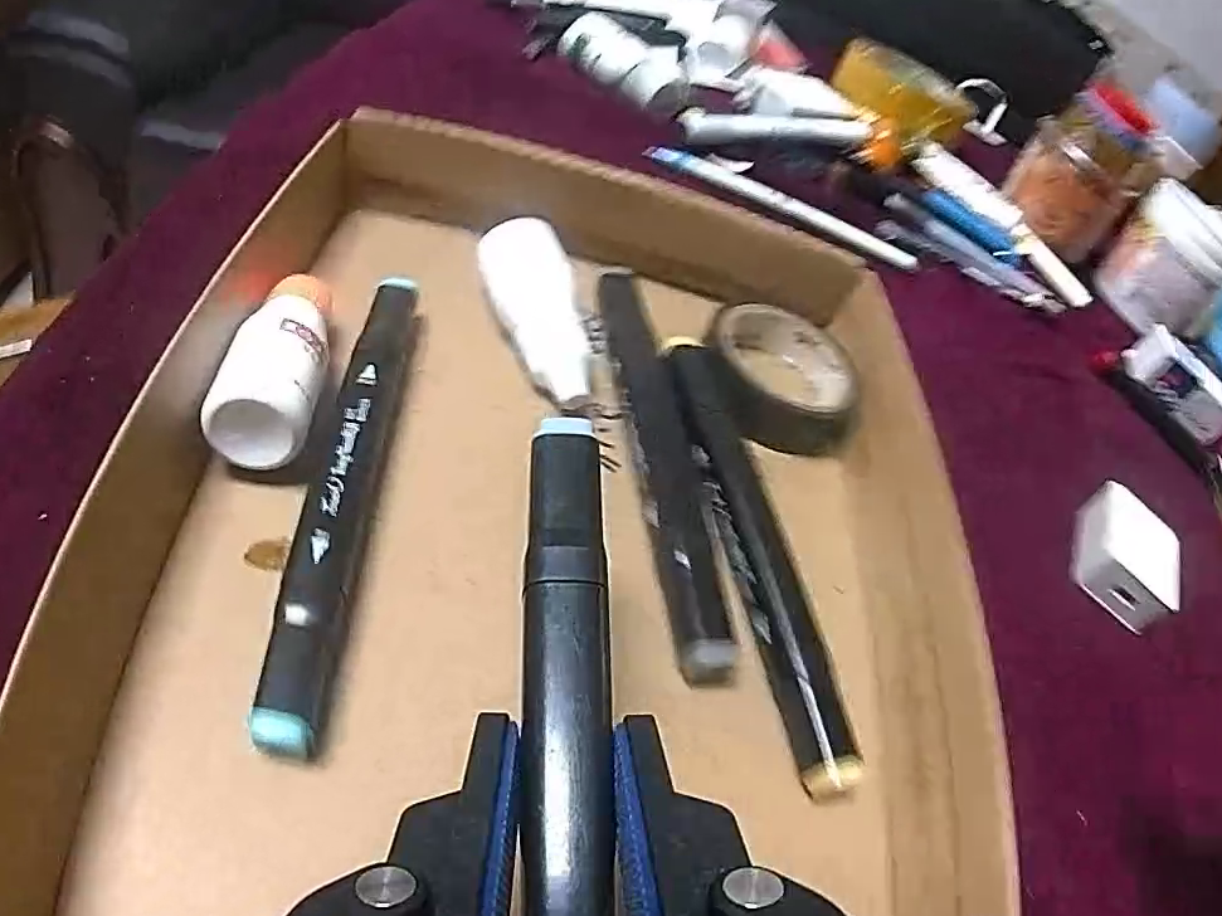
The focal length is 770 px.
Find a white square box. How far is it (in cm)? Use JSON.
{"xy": [1126, 563], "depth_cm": 24.3}
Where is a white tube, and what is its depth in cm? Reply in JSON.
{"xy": [541, 311], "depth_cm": 22.0}
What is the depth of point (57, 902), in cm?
12.1
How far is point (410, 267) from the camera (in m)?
0.247
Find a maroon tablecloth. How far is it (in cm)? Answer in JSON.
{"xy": [1051, 374], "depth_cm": 34.4}
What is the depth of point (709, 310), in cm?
27.3
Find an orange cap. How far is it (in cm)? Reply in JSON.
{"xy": [301, 291], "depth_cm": 20.2}
